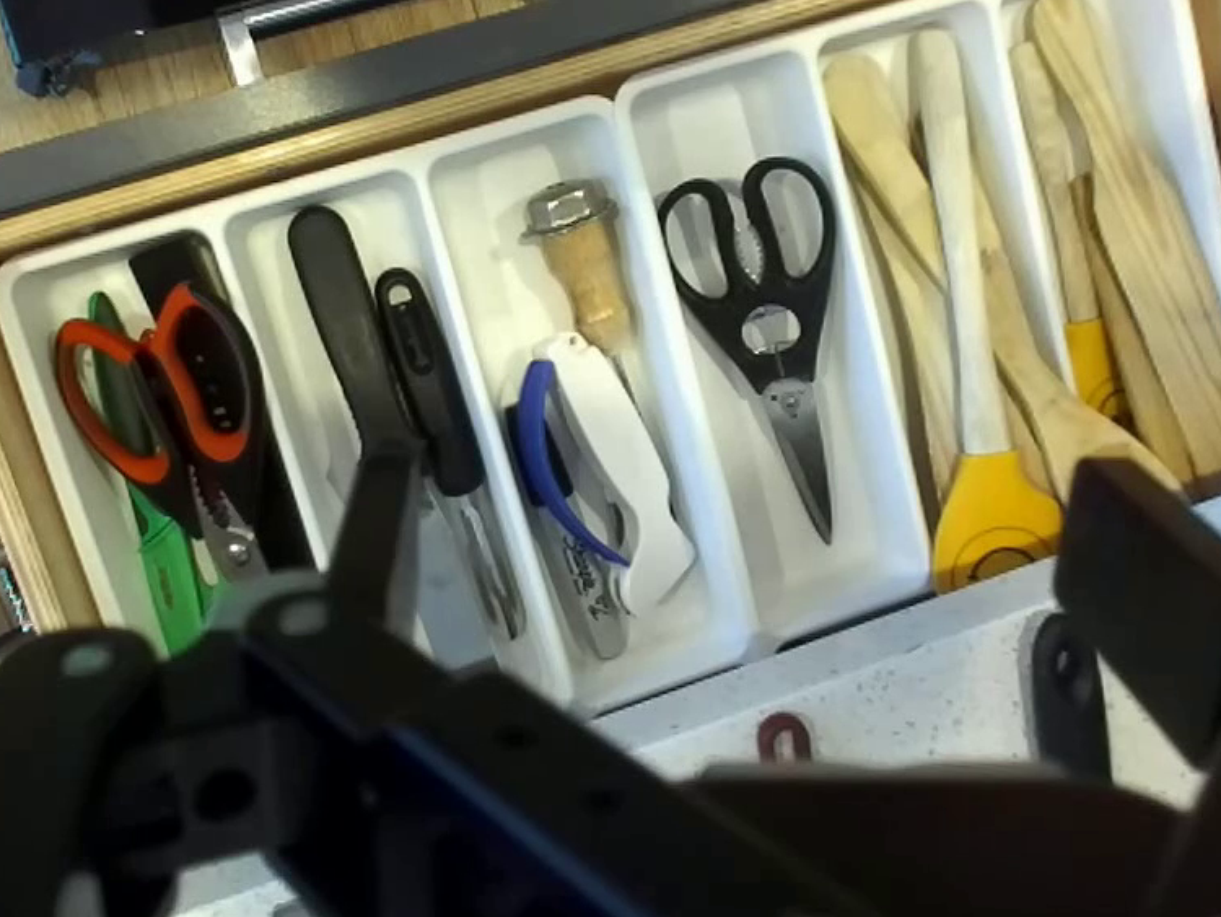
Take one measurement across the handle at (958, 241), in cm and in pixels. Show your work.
Physical size ≈ 20.4 cm
Edge pixels: (930, 30), (988, 453)
Apparent size = √((988 − 930)² + (453 − 30)²) = 427 px
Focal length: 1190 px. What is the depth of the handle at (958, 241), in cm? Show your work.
Depth = focal length × physical size / apparent size = 1190 × 20.4 / 427 = 56.9 cm
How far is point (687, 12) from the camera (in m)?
0.47
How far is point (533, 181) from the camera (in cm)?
56.9
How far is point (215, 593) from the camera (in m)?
0.57
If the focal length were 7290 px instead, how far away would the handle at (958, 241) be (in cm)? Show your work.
Depth = focal length × physical size / apparent size = 7290 × 20.4 / 427 = 348.3 cm
